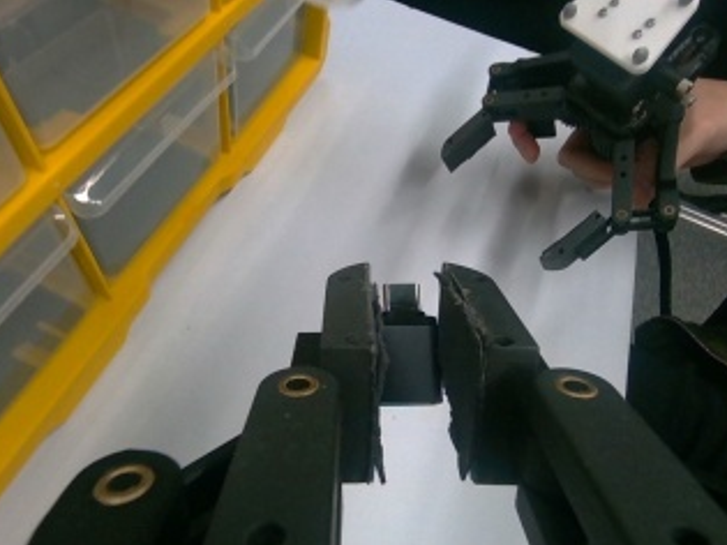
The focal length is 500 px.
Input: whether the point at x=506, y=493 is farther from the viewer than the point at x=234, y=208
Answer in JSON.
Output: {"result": false}
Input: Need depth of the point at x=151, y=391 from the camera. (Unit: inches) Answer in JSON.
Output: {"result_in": 10.5}
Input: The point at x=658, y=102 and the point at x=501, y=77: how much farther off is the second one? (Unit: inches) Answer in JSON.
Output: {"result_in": 2.3}
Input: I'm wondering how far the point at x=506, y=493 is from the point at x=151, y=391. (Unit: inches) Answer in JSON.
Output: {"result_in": 7.8}
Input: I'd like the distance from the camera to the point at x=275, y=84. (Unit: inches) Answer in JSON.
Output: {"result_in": 14.5}
